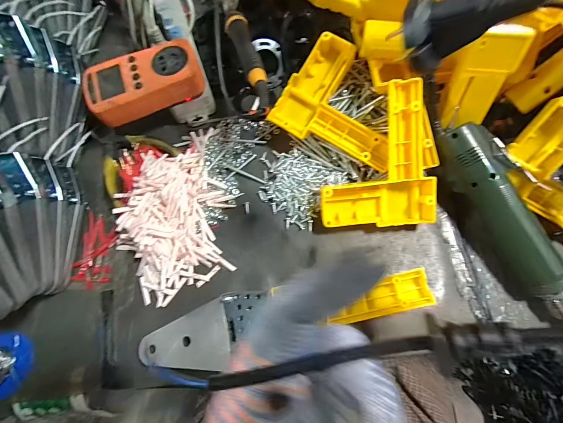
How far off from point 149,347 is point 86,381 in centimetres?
7.9

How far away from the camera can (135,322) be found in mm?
294

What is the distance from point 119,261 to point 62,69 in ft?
0.768

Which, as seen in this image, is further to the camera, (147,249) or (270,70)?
(270,70)

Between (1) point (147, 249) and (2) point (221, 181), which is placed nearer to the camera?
(1) point (147, 249)

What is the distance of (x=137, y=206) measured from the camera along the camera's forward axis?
0.305 m

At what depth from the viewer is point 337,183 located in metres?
0.336

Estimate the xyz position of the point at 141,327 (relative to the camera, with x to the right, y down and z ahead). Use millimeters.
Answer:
(-145, 121, 292)

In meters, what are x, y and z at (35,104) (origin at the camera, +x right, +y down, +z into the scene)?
(-0.267, -0.116, 0.305)

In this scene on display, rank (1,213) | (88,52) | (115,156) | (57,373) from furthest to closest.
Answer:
(88,52), (115,156), (57,373), (1,213)

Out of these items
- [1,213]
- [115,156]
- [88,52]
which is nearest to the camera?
[1,213]

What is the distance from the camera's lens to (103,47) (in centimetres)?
43.0

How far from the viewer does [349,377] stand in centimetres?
10.4

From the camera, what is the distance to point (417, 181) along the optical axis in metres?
0.305

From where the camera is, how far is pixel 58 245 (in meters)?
0.296

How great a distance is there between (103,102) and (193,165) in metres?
0.114

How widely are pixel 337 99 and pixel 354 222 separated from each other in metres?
0.156

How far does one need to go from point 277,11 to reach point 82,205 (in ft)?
1.124

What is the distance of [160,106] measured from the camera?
1.084ft

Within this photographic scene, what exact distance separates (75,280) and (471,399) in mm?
1180

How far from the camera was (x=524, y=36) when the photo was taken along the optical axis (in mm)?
247

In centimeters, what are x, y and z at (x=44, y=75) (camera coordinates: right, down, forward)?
(-25.9, -14.9, 30.8)

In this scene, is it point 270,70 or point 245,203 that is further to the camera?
point 270,70
